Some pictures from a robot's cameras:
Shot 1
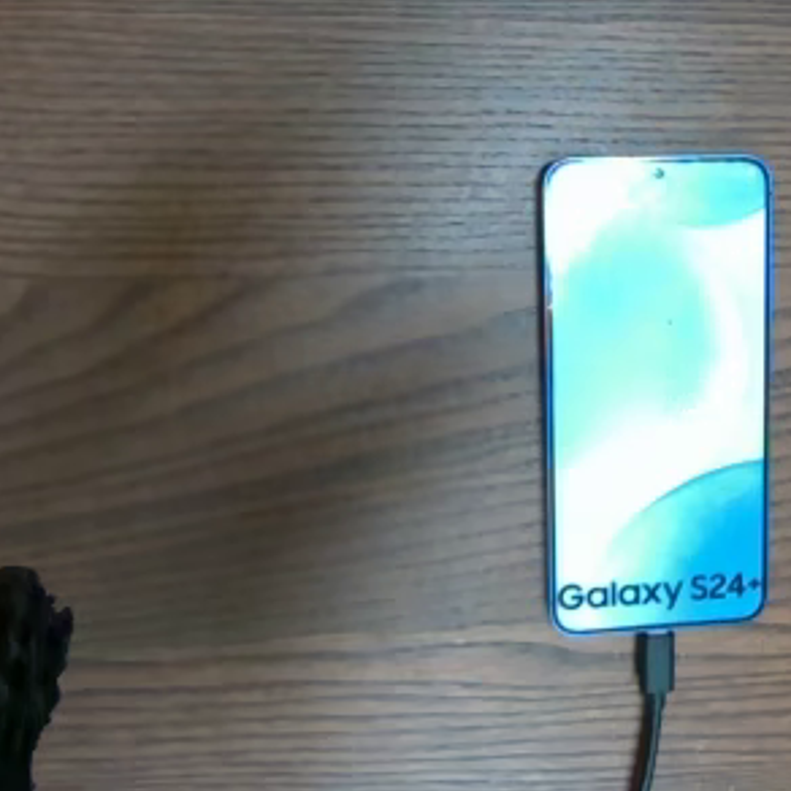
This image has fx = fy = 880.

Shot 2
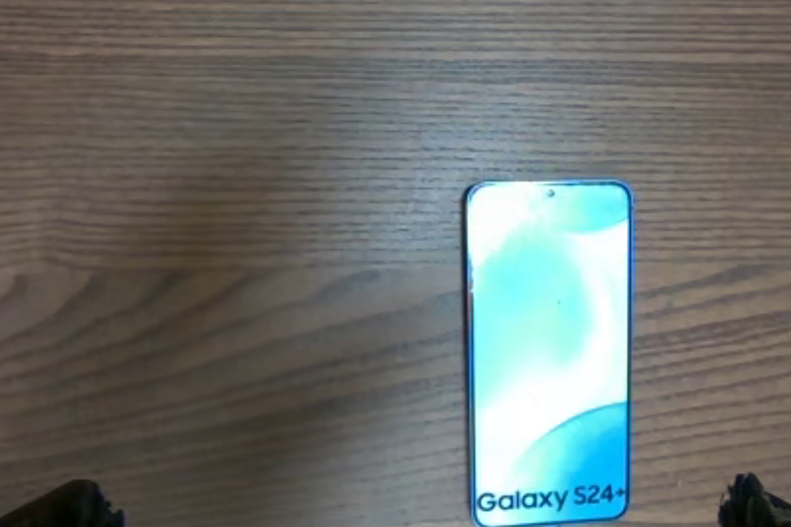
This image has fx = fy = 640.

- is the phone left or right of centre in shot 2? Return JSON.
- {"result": "right"}
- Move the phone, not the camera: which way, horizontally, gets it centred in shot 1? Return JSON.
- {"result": "left"}
